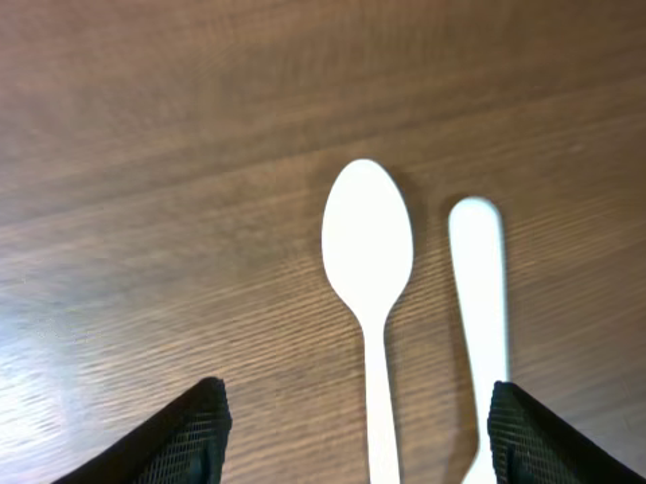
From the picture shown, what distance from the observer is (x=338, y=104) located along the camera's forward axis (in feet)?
0.671

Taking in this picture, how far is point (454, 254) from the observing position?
0.617ft

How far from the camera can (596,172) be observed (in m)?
0.196

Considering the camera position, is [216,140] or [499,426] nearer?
[499,426]

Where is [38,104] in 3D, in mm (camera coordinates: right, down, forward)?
(-129, -63, 209)

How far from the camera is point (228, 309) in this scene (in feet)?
0.627

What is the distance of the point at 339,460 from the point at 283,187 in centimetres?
11.9

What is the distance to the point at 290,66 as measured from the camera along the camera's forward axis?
0.683 feet

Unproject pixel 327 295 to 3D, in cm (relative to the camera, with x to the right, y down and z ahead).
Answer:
(0.2, 2.3, 19.1)

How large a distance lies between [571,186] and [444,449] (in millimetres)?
132

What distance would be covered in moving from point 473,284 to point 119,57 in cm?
19.3

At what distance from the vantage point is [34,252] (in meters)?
0.198

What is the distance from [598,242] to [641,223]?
0.024 m

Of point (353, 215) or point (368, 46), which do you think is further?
point (368, 46)

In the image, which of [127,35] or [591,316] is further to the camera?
[127,35]

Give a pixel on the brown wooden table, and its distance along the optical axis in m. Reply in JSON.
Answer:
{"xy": [92, 160], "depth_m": 0.203}

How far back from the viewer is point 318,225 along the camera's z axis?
196mm

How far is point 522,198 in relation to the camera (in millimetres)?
195

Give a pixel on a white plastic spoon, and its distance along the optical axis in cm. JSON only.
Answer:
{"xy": [368, 249], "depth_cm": 17.9}
